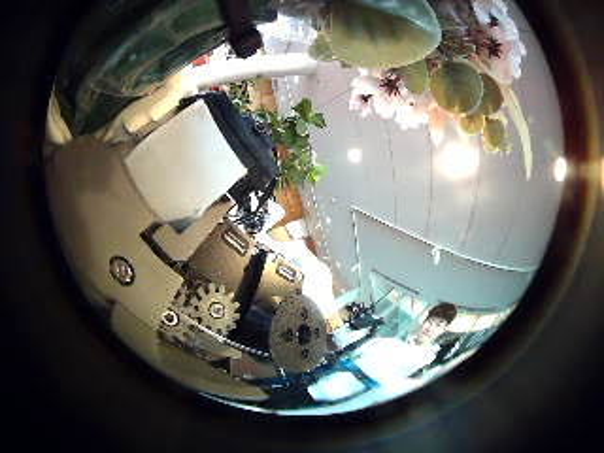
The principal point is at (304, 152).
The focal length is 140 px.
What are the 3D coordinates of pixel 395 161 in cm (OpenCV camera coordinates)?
(127.9, 10.9, 179.8)

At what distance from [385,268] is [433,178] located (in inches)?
92.34

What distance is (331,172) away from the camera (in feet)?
12.22

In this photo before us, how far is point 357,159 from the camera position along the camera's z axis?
103.04 inches

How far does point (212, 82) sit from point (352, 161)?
3281 mm

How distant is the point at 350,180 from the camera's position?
2990 millimetres

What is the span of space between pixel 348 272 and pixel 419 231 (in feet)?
12.87

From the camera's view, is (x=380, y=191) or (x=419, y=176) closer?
(x=419, y=176)

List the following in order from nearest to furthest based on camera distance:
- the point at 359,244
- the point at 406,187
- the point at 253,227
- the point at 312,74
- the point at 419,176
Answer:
the point at 253,227, the point at 419,176, the point at 406,187, the point at 359,244, the point at 312,74

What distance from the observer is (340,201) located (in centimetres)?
354.9

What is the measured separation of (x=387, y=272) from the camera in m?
2.14

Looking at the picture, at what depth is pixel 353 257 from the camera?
341.4 centimetres

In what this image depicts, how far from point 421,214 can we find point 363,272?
2.98 meters

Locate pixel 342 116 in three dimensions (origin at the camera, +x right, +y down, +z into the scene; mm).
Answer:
(761, -749, 2750)

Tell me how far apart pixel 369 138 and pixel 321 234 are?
198.36 inches

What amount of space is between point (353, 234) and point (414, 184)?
242.7cm

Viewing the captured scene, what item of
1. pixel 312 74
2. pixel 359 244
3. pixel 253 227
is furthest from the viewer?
pixel 312 74

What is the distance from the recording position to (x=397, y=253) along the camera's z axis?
190.8cm

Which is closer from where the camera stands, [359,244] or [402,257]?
[402,257]

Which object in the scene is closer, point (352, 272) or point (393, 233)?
point (393, 233)

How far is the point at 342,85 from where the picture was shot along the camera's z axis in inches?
99.41

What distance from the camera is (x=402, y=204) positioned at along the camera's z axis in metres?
1.77

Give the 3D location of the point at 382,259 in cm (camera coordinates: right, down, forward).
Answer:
(162.7, 221.7, 229.7)
